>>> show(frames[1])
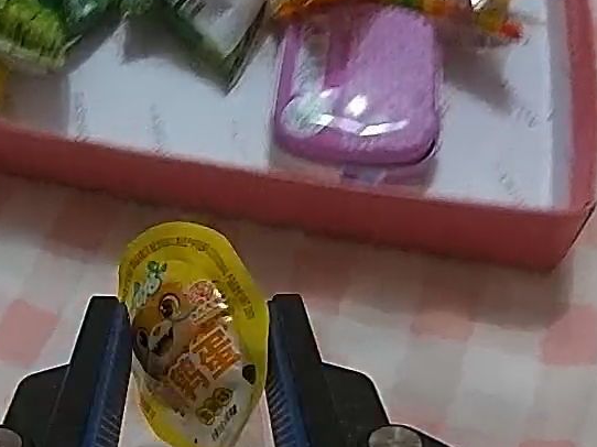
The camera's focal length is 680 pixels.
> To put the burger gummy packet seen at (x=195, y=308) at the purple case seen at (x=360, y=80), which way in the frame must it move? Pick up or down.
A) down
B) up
B
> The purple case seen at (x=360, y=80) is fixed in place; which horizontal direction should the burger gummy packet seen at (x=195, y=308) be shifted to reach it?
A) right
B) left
A
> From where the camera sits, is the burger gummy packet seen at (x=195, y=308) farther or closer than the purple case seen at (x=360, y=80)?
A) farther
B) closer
B
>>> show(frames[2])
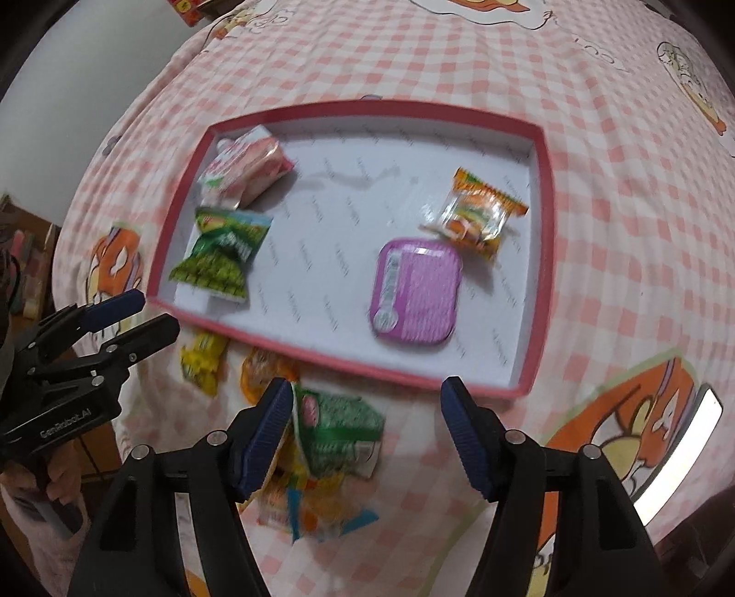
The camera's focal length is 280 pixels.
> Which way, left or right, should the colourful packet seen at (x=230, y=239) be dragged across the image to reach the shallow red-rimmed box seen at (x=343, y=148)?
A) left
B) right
B
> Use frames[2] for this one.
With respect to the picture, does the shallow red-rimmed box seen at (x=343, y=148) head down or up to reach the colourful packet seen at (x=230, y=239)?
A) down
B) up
A
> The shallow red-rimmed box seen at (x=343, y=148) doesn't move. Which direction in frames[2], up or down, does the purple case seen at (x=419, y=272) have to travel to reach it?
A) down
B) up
B
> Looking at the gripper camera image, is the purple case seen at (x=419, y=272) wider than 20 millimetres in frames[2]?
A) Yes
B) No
A
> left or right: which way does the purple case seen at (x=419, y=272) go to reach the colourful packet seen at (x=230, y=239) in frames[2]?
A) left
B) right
A
